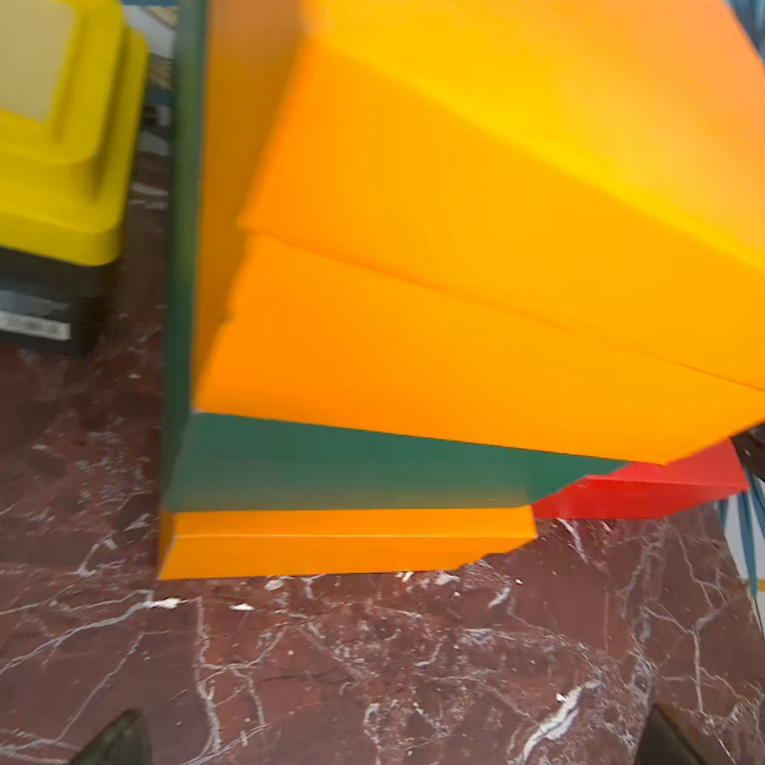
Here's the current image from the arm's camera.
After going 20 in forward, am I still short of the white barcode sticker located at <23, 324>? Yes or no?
No
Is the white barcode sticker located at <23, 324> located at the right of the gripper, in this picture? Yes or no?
No
